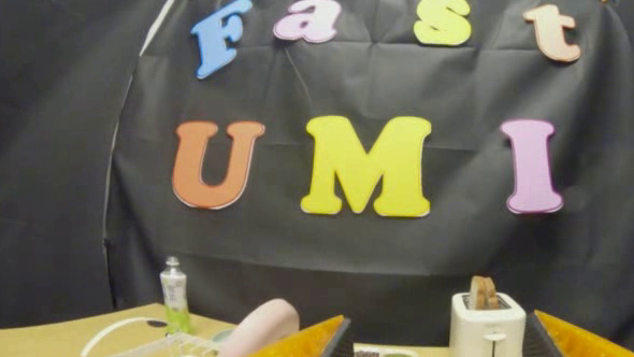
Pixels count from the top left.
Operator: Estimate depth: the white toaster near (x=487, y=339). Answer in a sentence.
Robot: The depth of the white toaster near (x=487, y=339) is 17 in.
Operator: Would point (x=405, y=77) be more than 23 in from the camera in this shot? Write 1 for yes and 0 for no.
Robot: 1
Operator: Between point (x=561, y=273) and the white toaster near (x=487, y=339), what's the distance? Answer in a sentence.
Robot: A straight line from point (x=561, y=273) to the white toaster near (x=487, y=339) would be 16 in long.
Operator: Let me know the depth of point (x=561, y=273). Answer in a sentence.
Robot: The distance between the lens and point (x=561, y=273) is 26 in.
